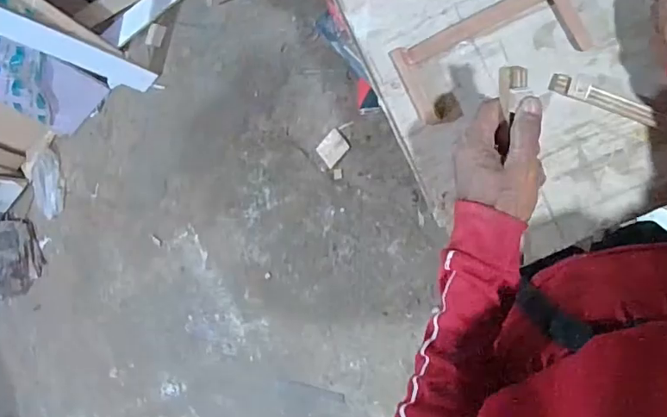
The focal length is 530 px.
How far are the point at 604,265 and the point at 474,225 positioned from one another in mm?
153

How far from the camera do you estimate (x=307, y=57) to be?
146.0 centimetres

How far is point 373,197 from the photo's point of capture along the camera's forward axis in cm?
142.1

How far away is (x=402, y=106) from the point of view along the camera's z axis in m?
0.581

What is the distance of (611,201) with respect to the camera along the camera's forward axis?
0.492 meters

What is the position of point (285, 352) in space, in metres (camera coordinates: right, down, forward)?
(-0.158, 0.427, 1.575)

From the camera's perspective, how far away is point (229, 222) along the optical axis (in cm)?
163.6

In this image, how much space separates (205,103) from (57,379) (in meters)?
1.648

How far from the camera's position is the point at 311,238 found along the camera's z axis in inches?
59.68

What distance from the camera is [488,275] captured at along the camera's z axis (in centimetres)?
38.3

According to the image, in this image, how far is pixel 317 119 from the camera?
4.824 ft

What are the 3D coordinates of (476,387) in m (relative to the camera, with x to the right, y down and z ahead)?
(0.101, 0.131, 0.360)

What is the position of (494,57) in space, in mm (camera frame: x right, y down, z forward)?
(162, -163, 527)

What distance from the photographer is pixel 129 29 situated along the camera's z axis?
1724 millimetres
